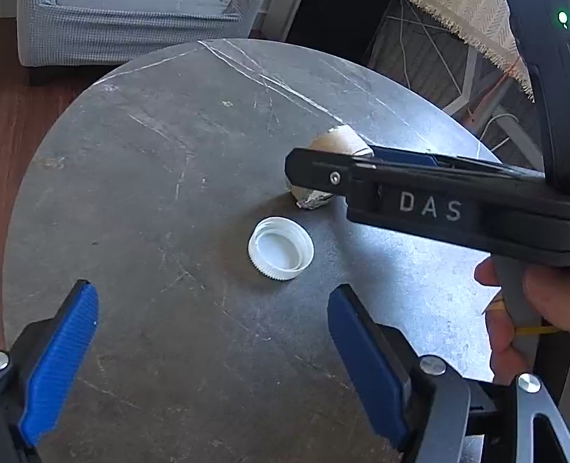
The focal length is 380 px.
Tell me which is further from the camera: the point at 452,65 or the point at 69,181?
the point at 452,65

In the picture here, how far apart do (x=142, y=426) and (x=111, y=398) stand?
0.015 metres

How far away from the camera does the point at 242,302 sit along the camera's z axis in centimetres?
16.3

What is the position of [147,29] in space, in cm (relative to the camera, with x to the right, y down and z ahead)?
(-34.6, -52.9, 82.8)

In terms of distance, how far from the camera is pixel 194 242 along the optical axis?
0.171 metres

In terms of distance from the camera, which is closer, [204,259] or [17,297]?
[17,297]

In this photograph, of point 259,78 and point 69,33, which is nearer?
point 259,78

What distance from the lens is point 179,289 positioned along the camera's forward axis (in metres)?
0.154

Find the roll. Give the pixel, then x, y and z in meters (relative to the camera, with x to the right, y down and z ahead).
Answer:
(338, 144), at (0.028, -0.043, 0.184)

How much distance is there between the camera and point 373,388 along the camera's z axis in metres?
0.084

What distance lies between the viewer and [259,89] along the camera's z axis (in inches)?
10.85

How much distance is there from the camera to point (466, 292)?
230mm

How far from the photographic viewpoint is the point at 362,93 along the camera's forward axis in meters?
0.348

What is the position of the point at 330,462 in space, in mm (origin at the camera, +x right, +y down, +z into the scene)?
(23, 95, 134)

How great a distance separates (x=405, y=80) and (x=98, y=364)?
5.526ft

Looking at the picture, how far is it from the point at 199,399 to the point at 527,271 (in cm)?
13.6

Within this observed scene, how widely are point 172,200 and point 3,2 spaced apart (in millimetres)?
1538

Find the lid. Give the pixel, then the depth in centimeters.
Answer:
(281,247), 18.6 centimeters

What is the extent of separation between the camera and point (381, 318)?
18.9 centimetres
